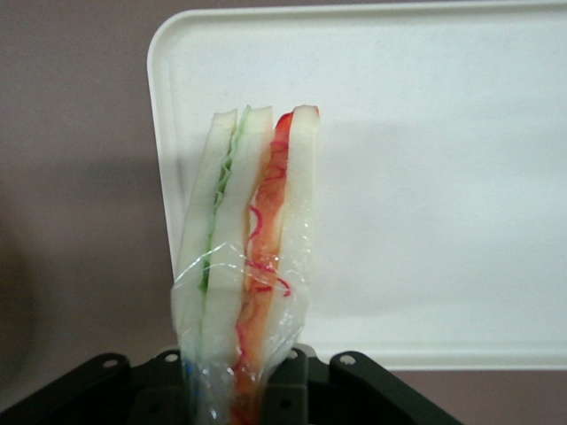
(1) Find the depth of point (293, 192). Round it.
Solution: 13 cm.
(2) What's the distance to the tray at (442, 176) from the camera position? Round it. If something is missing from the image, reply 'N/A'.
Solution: 25 cm.
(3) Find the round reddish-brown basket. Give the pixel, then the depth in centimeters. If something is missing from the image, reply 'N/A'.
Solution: N/A
